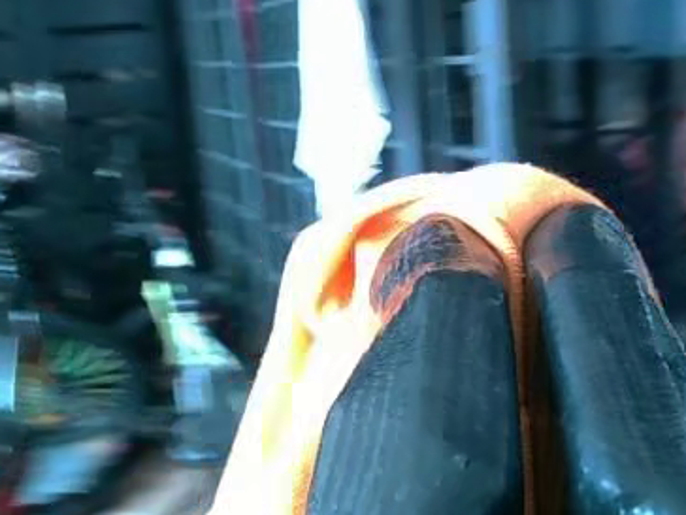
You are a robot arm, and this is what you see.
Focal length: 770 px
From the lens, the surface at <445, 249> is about 0.079 meters away.
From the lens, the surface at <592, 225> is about 0.081 meters away.
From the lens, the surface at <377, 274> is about 0.089 meters away.
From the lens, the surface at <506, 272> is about 0.078 meters away.
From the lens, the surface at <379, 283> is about 0.086 meters away.
